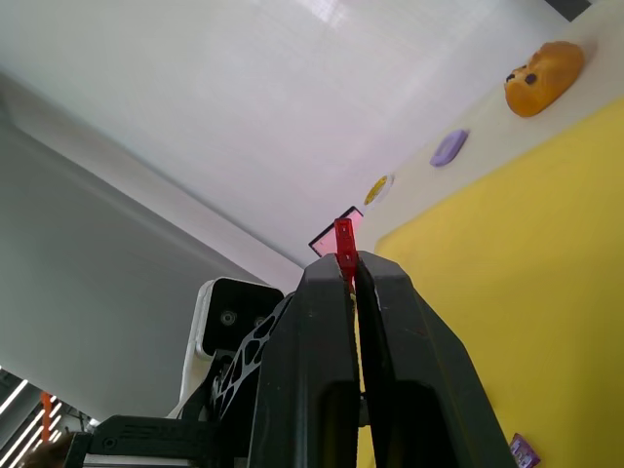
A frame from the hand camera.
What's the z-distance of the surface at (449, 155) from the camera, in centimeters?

I'd estimate 64 centimeters.

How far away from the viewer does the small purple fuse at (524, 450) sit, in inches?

It's about 8 inches away.

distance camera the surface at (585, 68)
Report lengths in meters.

Around 0.44 meters.

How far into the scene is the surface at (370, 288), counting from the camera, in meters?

I'd estimate 0.08 meters.

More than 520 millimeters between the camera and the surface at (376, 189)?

yes

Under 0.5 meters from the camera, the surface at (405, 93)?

no

